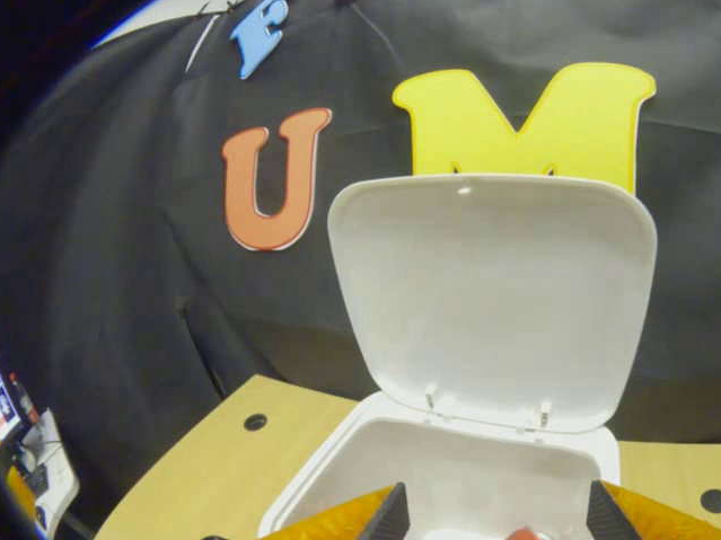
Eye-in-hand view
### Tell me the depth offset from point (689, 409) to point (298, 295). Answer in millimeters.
361

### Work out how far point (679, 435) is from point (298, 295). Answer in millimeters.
694

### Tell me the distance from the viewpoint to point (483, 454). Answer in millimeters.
205

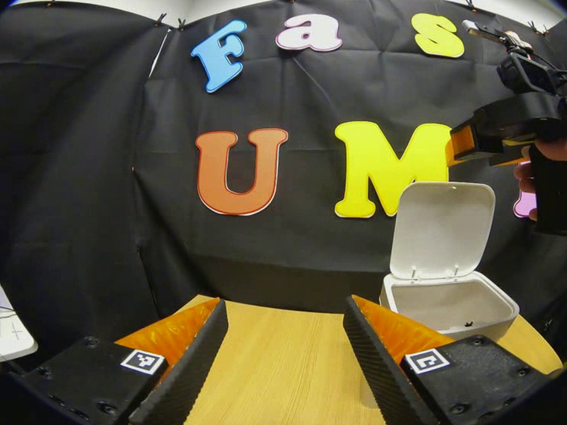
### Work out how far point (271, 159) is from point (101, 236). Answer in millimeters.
580

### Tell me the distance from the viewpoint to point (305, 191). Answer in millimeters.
653

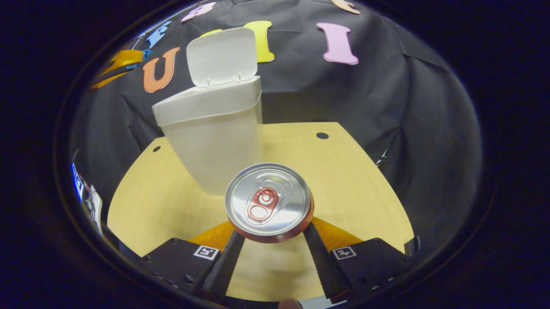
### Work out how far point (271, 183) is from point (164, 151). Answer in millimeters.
691

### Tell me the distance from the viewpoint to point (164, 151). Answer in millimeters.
533

